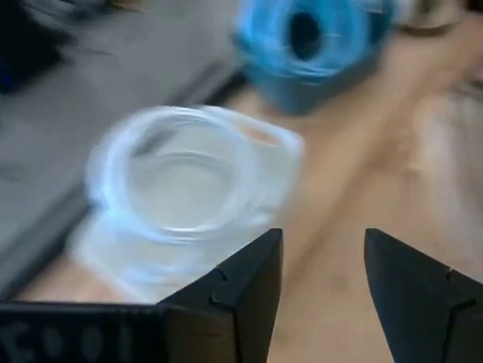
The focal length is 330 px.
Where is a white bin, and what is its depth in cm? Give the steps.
Pixel: (180, 187)
Edge pixels: (123, 291), (225, 110)
Span in the image = √((225 - 123)² + (291 - 110)²) = 208 px
Real span ≈ 19.7 cm
Depth = focal length · real span / span in the image = 330 · 19.7 / 208 = 31.3 cm
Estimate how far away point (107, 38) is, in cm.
229.9
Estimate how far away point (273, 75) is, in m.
0.382
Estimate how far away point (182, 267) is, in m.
0.279
